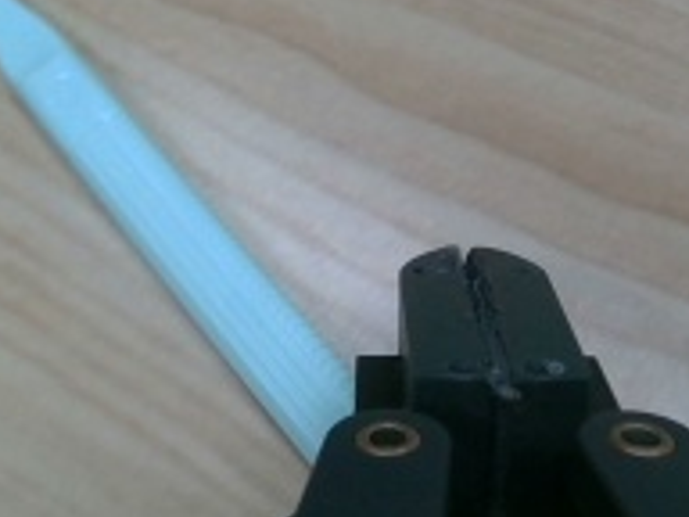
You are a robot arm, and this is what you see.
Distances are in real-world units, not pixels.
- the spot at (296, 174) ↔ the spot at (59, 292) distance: 4.2cm
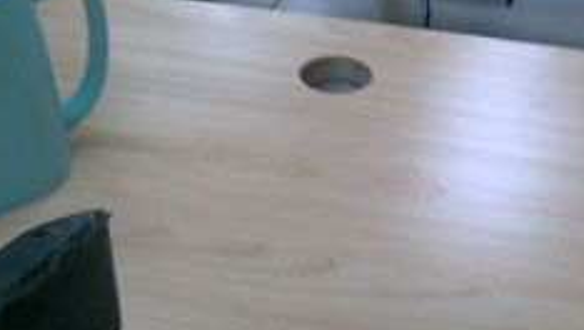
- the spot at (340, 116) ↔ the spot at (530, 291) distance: 15.4cm
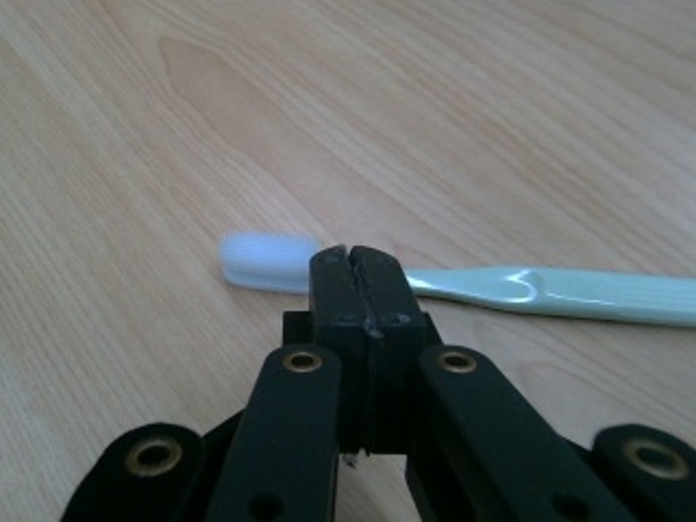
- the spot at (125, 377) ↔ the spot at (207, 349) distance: 2.3cm
